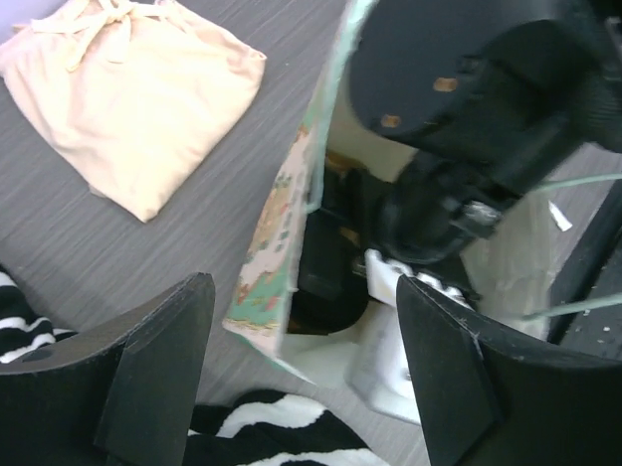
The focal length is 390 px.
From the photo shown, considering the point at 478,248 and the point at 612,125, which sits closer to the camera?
the point at 612,125

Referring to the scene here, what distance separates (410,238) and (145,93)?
1.282ft

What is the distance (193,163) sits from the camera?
46.1 centimetres

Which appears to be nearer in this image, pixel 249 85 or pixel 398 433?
pixel 398 433

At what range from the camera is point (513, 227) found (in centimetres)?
24.0

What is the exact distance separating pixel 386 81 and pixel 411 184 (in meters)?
0.081

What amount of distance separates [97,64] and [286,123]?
23.4 centimetres

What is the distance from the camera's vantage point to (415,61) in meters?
0.123

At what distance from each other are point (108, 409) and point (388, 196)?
0.174 m

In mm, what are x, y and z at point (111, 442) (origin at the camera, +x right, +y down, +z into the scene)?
(-38, 40, 73)

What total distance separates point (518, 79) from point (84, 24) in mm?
534

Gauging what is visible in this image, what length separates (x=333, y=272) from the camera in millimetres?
206

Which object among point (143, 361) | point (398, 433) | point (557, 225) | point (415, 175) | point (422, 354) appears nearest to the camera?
point (143, 361)

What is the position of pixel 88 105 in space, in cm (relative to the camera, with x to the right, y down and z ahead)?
(-25.9, -14.8, 45.1)

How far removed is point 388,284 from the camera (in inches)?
6.94

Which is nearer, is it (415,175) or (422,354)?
(422,354)

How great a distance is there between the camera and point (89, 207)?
0.448 metres

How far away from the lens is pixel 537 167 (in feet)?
0.565

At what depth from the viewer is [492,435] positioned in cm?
7.4

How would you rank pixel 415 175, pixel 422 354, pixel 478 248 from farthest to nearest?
pixel 478 248, pixel 415 175, pixel 422 354

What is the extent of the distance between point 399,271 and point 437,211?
3.6cm

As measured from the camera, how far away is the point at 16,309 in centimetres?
33.4

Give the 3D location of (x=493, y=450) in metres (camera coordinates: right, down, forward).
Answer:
(0.036, 0.043, 0.075)
